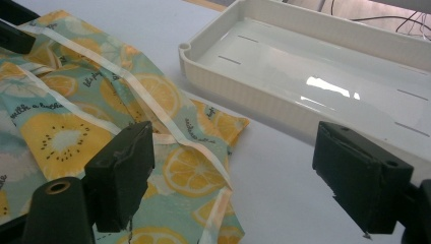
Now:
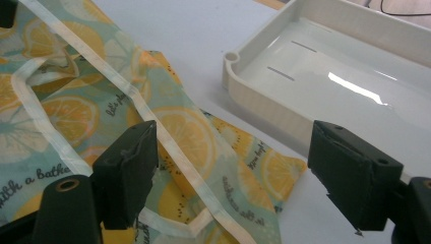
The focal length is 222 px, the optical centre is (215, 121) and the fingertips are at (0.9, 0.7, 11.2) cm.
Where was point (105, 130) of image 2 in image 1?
[83, 94]
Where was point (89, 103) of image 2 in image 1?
[69, 77]
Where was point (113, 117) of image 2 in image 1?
[89, 87]
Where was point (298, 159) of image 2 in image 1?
[242, 117]
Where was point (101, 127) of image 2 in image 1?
[80, 92]
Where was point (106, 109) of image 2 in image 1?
[83, 81]
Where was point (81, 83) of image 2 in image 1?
[63, 69]
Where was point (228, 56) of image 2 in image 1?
[181, 46]
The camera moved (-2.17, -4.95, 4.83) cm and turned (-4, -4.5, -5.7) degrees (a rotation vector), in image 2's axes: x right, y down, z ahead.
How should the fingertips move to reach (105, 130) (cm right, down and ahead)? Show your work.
Match in image 1: (83, 94)
Lens distortion: small
Corrected for the turn = (83, 94) rotated by (4, 4.5, 5.7) degrees = (108, 68)
Shift in y = 68 − 130 = -62 px
Pixels from centre = 68 − 121 = -53 px
Depth = (focal length × move down − pixels from centre × move ahead) / shift = (222 × (-4.95) − (-53) × 4.83) / (-62) = (-1098.9 − (-255.99)) / (-62) = -842.91 / (-62) = 13.6 cm
Right of the camera = (x − centre x) × depth / focal length = (105 − 215) × 13.6 / 222 = -6.7 cm
Down from the camera = (y − centre y) × depth / focal length = (130 − 121) × 13.6 / 222 = 0.6 cm
Offset = (right, down, depth) − fingertips = (-6.7, 0.6, 13.6) − (0.9, 0.7, 11.2) = (-7.6, -0.1, 2.4) cm
Between the fingers? no
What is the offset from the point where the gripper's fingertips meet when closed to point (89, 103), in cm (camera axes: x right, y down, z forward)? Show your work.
Match in image 1: (69, 77)
Lens distortion: small
Corrected for the turn = (69, 77) rotated by (4, 4.5, 5.7) degrees = (96, 50)
Shift in y = 50 − 103 = -53 px
Pixels from centre = 50 − 121 = -71 px
Depth = (focal length × move down − pixels from centre × move ahead) / shift = (222 × (-4.95) − (-71) × 4.83) / (-53) = (-1098.9 − (-342.93)) / (-53) = -755.97 / (-53) = 14.3 cm
Right of the camera = (x − centre x) × depth / focal length = (89 − 215) × 14.3 / 222 = -8.1 cm
Down from the camera = (y − centre y) × depth / focal length = (103 − 121) × 14.3 / 222 = -1.2 cm
Offset = (right, down, depth) − fingertips = (-8.1, -1.2, 14.3) − (0.9, 0.7, 11.2) = (-9.0, -1.9, 3.1) cm
Between the fingers? no
